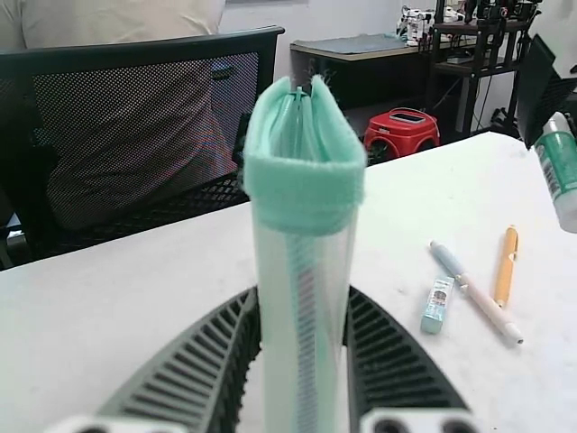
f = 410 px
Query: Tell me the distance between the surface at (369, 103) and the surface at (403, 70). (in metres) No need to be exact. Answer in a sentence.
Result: Taking depth into account, the surface at (369, 103) and the surface at (403, 70) are 0.31 m apart.
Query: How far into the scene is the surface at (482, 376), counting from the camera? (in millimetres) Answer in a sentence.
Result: The surface at (482, 376) is at a depth of 291 mm.
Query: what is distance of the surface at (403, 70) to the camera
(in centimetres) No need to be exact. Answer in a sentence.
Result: The distance between the lens and the surface at (403, 70) is 279 cm.
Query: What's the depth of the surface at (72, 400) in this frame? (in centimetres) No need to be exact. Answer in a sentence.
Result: Looking through the camera, the surface at (72, 400) is about 30 cm away.
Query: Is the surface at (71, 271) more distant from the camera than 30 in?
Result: no
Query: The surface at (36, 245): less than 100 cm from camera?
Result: yes
